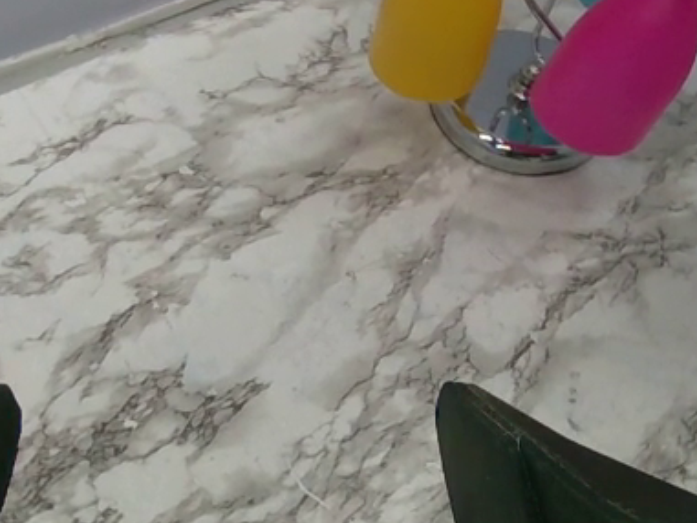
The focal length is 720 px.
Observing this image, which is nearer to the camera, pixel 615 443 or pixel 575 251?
pixel 615 443

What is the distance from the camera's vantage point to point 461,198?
22.32 inches

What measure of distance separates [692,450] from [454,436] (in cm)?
40.6

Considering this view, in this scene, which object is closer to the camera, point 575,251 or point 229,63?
point 575,251

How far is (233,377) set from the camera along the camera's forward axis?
0.460 meters

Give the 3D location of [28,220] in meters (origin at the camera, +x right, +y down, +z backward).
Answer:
(-0.232, -0.031, -0.501)

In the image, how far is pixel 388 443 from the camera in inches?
17.81

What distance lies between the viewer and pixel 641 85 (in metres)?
0.460

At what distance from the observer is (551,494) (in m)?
0.096

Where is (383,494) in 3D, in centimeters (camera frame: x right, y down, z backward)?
(2.1, 14.2, -43.4)

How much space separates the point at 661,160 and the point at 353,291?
290 millimetres

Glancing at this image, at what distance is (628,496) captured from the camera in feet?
0.291

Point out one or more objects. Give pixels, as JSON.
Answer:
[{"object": "wine glass rack", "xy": [483, 138]}]

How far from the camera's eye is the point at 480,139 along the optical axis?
583 millimetres

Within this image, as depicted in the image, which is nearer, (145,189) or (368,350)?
(368,350)

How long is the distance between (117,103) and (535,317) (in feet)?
1.187

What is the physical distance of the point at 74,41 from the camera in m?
0.605

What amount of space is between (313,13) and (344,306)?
0.300 metres
